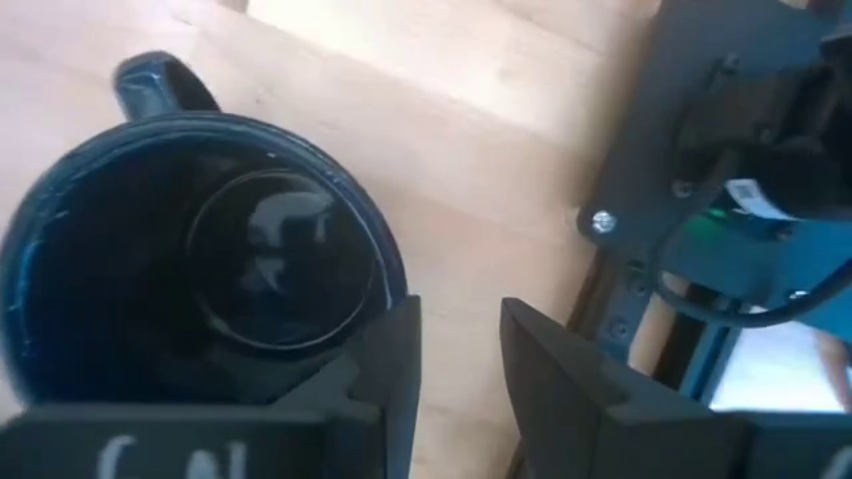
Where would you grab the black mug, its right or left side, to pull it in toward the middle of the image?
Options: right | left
right

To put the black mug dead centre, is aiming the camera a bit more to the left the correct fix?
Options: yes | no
yes

